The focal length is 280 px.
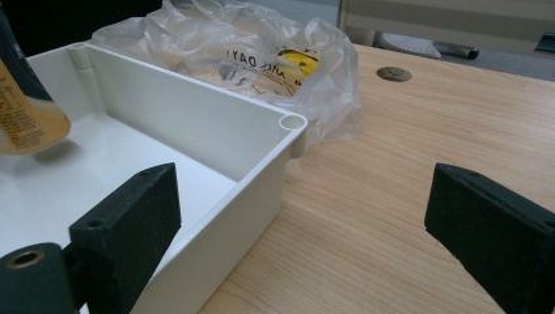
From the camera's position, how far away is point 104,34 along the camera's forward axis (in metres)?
0.32

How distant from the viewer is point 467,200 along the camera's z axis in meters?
0.08

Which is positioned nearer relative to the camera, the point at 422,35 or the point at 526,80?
the point at 526,80

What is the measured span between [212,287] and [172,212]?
4.10 inches

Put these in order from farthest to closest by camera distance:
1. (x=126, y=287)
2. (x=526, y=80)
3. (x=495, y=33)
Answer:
(x=495, y=33) → (x=526, y=80) → (x=126, y=287)

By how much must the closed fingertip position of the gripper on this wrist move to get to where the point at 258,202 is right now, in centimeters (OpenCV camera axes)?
(-2.0, 2.0, 6.6)

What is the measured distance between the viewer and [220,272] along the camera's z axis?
0.17 m

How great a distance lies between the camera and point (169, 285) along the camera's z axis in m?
0.13

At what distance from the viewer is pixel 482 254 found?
7.3 cm

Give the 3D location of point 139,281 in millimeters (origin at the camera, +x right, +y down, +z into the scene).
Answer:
(-34, 31, 70)

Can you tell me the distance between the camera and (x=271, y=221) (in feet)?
0.73

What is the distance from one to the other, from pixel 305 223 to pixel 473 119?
241 mm

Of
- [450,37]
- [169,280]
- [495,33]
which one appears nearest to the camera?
[169,280]

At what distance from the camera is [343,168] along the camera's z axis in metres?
0.27

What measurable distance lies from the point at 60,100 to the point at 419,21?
1.37m

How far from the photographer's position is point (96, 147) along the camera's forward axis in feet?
0.96

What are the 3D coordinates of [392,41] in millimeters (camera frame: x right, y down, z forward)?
(714, -719, 1743)

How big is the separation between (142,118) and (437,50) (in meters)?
1.90

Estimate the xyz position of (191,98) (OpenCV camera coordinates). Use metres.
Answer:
(-0.072, -0.050, 0.241)

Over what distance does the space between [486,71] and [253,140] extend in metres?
0.39

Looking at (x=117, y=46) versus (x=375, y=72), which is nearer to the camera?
(x=117, y=46)

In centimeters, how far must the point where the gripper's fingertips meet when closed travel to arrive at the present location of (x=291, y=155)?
7.4

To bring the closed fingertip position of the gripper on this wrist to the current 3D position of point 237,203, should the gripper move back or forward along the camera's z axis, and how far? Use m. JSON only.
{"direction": "forward", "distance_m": 0.040}

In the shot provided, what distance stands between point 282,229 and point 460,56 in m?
2.02

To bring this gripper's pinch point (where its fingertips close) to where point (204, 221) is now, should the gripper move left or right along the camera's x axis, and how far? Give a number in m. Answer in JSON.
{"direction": "left", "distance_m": 0.041}

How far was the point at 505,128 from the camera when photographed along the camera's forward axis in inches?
11.97

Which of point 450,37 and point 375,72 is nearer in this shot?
point 375,72
